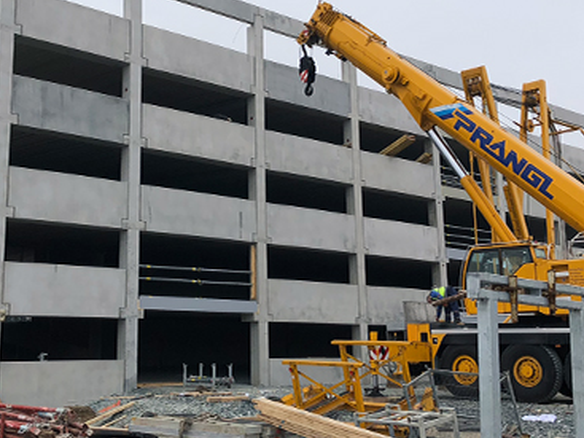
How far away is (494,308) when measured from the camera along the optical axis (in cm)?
571

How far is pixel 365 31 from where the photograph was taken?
836 inches

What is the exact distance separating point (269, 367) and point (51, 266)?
8023 mm

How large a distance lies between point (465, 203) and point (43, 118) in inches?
778

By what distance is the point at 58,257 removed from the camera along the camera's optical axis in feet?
111

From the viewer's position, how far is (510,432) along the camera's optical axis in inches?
478

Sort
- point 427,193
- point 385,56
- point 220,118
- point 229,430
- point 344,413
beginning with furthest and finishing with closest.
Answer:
point 427,193
point 220,118
point 385,56
point 344,413
point 229,430

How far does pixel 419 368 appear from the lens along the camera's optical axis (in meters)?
21.5

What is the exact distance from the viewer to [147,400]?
18394 mm

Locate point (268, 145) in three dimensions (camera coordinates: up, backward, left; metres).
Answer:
(2.42, -26.89, 0.79)

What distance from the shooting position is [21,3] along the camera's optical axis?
70.6 ft

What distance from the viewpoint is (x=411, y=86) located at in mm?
20071

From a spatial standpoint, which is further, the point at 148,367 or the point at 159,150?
the point at 148,367

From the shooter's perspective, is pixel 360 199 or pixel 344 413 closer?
pixel 344 413

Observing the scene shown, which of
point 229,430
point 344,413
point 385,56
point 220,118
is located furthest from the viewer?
point 220,118

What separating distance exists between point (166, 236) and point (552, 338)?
12135 mm

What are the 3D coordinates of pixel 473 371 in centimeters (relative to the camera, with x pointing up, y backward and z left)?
(-347, -1911, -413)

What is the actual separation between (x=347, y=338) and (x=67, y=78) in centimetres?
1379

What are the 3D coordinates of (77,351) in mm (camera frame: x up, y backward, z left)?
(-5382, -33546, 8785)

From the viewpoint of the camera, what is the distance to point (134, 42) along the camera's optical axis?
23.6 m

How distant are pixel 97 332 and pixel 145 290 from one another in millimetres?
2435

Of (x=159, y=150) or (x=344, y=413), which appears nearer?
(x=344, y=413)

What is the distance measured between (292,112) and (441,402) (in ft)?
46.9
